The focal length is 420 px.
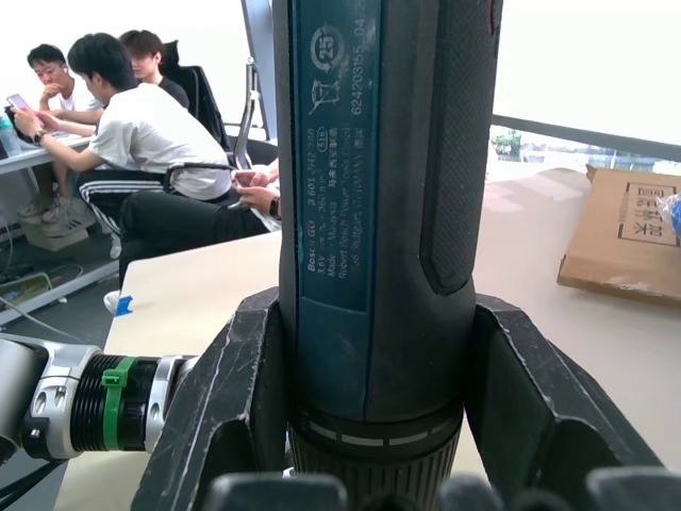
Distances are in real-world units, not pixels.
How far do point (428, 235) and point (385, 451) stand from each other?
41 millimetres

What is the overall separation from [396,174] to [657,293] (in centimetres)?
47.8

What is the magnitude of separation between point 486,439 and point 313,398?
0.032 metres

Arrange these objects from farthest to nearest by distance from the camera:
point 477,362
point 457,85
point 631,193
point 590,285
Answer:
point 631,193, point 590,285, point 477,362, point 457,85

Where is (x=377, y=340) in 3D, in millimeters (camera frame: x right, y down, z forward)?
(6, 14, 68)

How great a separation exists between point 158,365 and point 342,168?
0.243m

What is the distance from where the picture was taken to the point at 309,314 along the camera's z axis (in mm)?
71

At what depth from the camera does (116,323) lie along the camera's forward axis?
48.3 cm

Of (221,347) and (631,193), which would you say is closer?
(221,347)

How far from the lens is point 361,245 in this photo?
0.064 metres

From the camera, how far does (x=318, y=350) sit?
72 millimetres

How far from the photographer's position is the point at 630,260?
0.454 metres

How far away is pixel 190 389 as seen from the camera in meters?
0.061

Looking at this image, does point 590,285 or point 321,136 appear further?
point 590,285

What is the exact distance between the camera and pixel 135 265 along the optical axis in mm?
616

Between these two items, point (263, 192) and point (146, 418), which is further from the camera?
point (263, 192)

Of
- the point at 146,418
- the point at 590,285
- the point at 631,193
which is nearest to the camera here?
the point at 146,418

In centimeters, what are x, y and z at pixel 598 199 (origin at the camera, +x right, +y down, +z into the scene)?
(38.0, -7.7, 60.9)

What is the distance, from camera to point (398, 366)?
0.227 ft

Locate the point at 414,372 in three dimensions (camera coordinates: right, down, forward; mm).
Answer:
(12, 20, 70)

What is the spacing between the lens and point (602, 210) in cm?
57.7

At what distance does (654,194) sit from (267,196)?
3.045 ft

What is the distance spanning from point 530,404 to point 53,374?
26.7 centimetres
